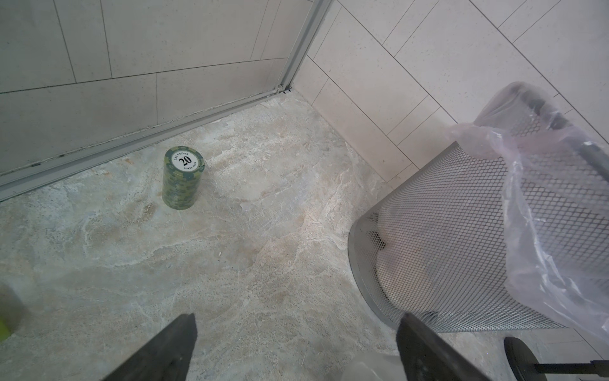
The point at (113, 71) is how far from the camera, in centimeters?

It's roughly 25.2 cm from the lens.

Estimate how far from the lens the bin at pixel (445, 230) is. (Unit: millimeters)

258 mm from the camera.

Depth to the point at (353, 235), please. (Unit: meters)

Roughly 0.379 m.

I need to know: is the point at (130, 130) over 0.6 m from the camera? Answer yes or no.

no

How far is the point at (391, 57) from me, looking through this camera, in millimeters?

The point at (391, 57) sits about 489 mm away.

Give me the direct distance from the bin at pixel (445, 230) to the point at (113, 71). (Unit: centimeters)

That's roughly 43.6 cm.

